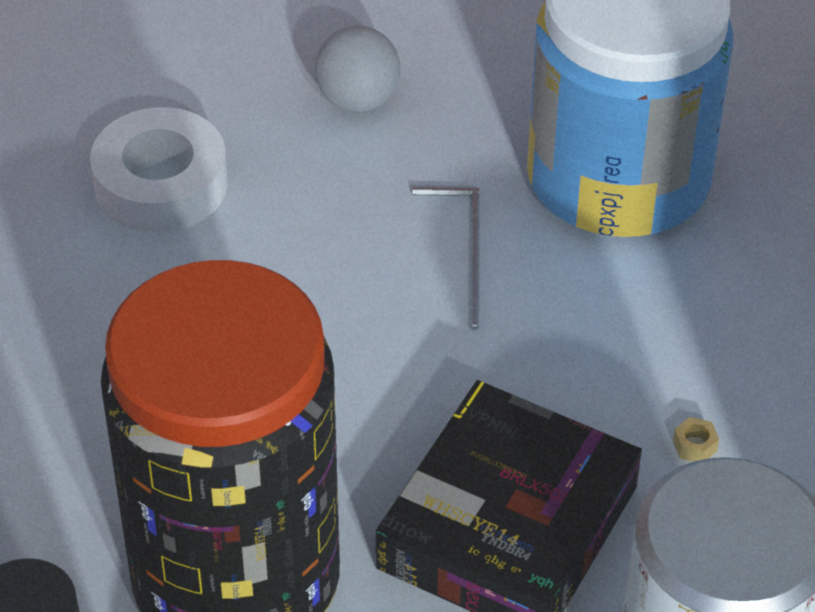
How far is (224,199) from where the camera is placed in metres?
1.022

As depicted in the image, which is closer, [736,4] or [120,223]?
[120,223]

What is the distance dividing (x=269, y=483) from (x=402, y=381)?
18.1cm

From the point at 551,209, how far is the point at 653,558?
0.289 metres

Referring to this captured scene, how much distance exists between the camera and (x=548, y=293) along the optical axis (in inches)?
38.80

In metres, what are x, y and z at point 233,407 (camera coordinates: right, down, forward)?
(-0.058, 0.034, 0.757)

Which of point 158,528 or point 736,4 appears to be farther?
point 736,4

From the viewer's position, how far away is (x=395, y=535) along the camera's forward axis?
2.845 feet

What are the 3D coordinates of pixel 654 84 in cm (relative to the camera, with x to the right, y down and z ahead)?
(10.2, -9.2, 93.7)

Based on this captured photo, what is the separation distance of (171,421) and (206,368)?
0.024m

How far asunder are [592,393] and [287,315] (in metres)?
0.207

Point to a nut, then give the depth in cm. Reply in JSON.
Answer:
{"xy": [698, 431], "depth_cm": 93.1}

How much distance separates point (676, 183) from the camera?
3.220 feet

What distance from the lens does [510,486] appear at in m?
0.883

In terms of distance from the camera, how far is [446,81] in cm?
107.3

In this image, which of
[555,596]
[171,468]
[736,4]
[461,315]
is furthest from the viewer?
[736,4]

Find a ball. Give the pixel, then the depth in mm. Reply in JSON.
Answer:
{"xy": [357, 69], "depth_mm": 1029}

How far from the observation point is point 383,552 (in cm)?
87.8

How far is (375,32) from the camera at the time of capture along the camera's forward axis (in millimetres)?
1040
